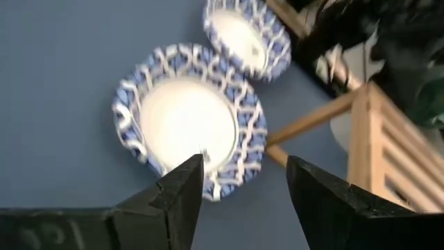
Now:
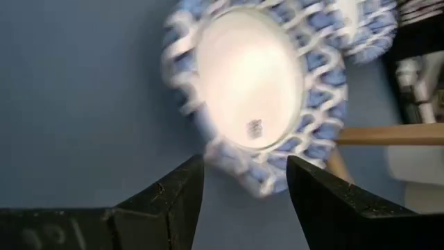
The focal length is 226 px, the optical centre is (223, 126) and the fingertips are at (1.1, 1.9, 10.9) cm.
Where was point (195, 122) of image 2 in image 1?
[149, 168]
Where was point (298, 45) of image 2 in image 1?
[218, 86]
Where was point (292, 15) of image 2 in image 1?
[201, 67]
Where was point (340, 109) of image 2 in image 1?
[260, 119]
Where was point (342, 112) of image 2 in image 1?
[262, 121]
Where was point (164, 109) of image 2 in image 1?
[124, 164]
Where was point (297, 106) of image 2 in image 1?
[236, 127]
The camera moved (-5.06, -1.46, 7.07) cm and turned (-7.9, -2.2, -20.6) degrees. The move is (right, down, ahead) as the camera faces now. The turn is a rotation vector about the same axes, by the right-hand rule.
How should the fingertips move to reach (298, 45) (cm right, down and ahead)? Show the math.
Same point in image 1: (218, 86)
Lens distortion: small
With the camera's turn undone = (218, 86) rotated by (7.9, 2.2, 20.6) degrees = (247, 56)
Shift in x = 247 - 298 = -51 px
Pixels from centre = 247 - 223 = 24 px
Depth = (focal length * move right - pixels from centre * move ahead) / shift = (226 * (-5.06) - 24 * 7.07) / (-51) = (-1143.56 - 169.68) / (-51) = -1313.24 / (-51) = 25.7 cm
Right of the camera = (x - centre x) * depth / focal length = (298 - 223) * 25.7 / 226 = 8.5 cm
Down from the camera = (y - centre y) * depth / focal length = (45 - 126) * 25.7 / 226 = -9.2 cm
From the fingertips = (right, down, depth) - fingertips = (8.5, -9.2, 25.7) - (1.1, 1.9, 10.9) = (7.4, -11.1, 14.8) cm
Between the fingers? no
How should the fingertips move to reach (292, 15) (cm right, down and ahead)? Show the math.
Same point in image 1: (201, 67)
Lens distortion: small
With the camera's turn undone = (201, 67) rotated by (7.9, 2.2, 20.6) degrees = (238, 30)
Shift in x = 238 - 292 = -54 px
Pixels from centre = 238 - 223 = 15 px
Depth = (focal length * move right - pixels from centre * move ahead) / shift = (226 * (-5.06) - 15 * 7.07) / (-54) = (-1143.56 - 106.05) / (-54) = -1249.61 / (-54) = 23.1 cm
Right of the camera ~ 7.1 cm
Down from the camera ~ -11.5 cm
From the fingertips = (right, down, depth) - fingertips = (7.1, -11.5, 23.1) - (1.1, 1.9, 10.9) = (6.0, -13.4, 12.2) cm
Between the fingers? no
